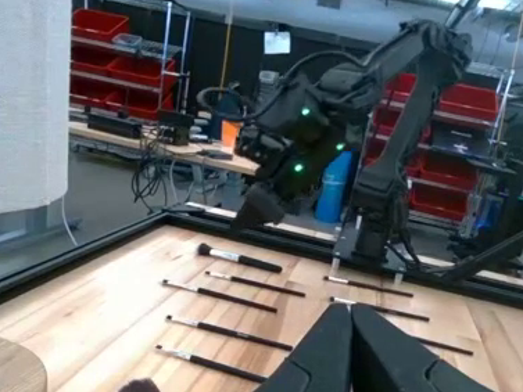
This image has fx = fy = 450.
Query: Project the fingertip-to-thin dark brush handle @ [230, 370] vector onto the approach axis: how long is it? Answer in a sentence.
Result: The thin dark brush handle @ [230, 370] is 26 cm ahead.
Query: To aim at the thin dark brush handle @ [230, 370], where should the TCP go, across and up or down? Reply in plain English.
Result: Needs 8 cm left and 19 cm down to point at the thin dark brush handle @ [230, 370].
